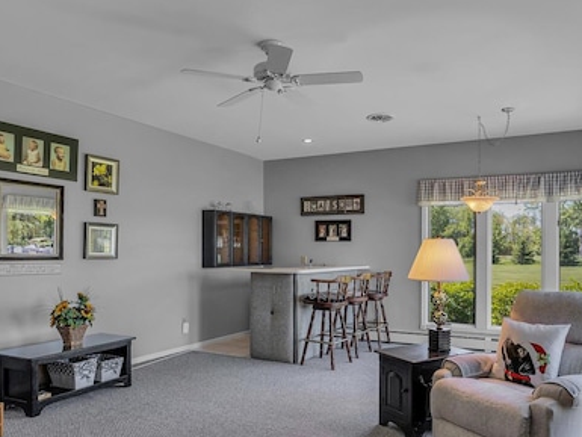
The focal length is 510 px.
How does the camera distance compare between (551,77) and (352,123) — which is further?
(352,123)

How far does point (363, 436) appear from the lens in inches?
129

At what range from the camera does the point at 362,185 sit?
23.2ft

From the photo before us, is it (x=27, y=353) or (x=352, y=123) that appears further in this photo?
(x=352, y=123)

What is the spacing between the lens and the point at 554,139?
5775mm

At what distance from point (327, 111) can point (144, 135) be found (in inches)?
81.0

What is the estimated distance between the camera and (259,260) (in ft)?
24.3

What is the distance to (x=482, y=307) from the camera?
6084 mm

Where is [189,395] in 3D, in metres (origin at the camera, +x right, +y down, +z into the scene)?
(-0.85, 1.51, 4.34)

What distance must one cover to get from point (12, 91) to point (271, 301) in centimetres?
311

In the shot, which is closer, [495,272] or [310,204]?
[495,272]

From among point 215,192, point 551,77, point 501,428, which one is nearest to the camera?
point 501,428

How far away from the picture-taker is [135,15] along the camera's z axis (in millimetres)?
3193

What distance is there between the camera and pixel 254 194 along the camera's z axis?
766cm

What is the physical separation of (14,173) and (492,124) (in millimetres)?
4650

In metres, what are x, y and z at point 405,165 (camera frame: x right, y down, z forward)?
(1.54, -0.70, 6.74)

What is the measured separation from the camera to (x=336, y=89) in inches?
176

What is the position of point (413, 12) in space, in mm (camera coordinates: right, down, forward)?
(720, -1191, 3000)

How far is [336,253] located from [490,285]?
2163 millimetres

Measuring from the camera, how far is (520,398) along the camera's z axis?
2535 millimetres

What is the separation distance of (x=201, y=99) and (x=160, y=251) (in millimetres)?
1961

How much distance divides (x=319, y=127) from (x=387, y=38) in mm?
2479

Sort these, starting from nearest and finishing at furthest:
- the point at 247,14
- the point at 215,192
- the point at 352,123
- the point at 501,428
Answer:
the point at 501,428 < the point at 247,14 < the point at 352,123 < the point at 215,192
